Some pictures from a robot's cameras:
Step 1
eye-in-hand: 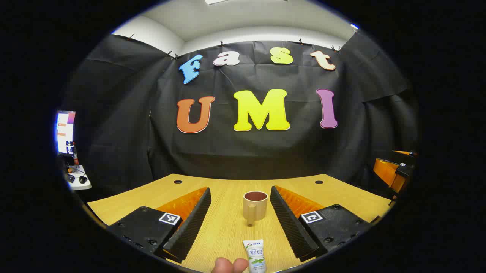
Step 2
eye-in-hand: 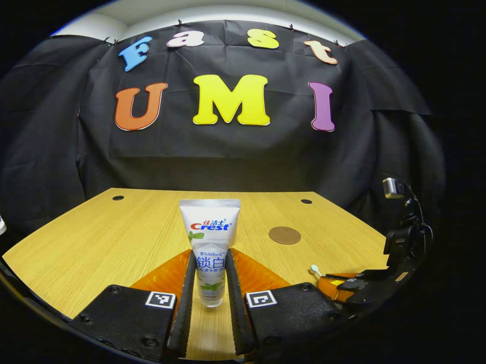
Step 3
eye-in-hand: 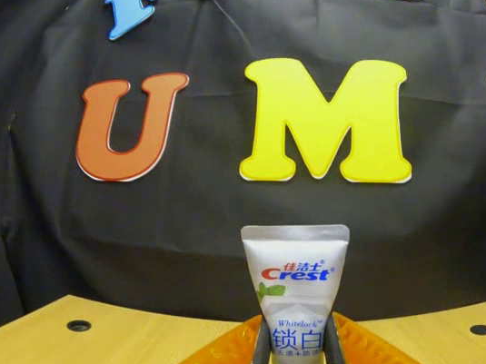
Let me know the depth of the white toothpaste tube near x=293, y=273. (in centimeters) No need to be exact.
roughly 12 cm
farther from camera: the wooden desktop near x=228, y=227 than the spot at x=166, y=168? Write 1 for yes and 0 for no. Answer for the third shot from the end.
0
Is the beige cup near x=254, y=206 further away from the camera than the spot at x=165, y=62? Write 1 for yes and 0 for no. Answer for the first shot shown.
0
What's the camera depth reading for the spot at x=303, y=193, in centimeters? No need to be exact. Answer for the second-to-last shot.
roughly 73 cm
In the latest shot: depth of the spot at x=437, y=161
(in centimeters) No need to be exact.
roughly 48 cm
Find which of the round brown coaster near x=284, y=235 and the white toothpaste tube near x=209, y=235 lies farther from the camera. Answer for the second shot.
the round brown coaster
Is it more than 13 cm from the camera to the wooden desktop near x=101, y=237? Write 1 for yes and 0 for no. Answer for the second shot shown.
1
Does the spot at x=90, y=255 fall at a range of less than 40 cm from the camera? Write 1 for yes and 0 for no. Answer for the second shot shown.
1
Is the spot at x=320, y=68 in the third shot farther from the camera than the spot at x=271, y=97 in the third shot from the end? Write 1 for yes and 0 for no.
0
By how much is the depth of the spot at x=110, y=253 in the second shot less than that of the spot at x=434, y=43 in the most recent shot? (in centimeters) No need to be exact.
29 cm
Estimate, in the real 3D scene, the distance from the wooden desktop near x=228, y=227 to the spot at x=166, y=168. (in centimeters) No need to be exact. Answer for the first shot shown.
roughly 72 cm
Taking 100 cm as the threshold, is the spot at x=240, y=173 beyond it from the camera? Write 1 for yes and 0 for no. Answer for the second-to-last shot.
0
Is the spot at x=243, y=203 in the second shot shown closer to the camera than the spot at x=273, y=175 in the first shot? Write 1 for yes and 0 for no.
1
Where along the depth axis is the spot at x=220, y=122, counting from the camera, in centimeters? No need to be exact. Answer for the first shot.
roughly 74 cm
